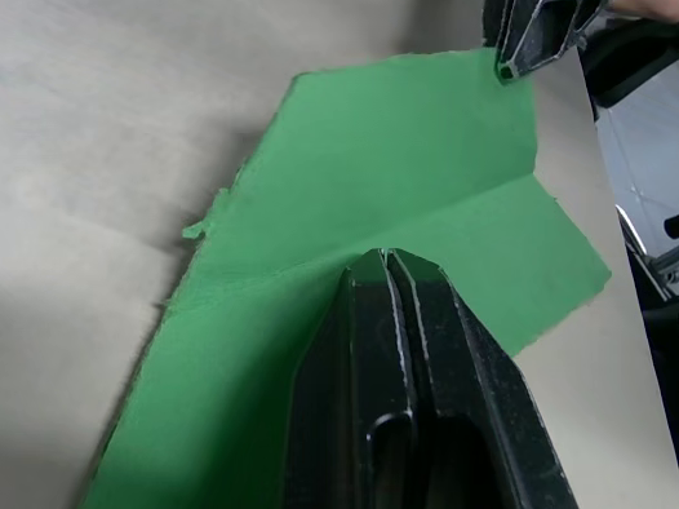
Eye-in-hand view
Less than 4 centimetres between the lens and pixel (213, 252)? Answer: no
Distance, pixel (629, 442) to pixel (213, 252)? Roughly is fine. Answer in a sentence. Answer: That's roughly 11 centimetres.
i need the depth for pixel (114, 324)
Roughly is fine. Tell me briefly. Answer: Somewhere near 8 centimetres.
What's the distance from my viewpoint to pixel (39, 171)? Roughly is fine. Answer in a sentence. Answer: It's roughly 9 centimetres from the lens.
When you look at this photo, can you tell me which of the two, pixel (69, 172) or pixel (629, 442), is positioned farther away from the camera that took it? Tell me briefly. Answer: Pixel (629, 442), I'd say.
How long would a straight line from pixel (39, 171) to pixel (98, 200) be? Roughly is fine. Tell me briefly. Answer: Close to 1 centimetre.
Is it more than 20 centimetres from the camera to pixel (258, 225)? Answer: no
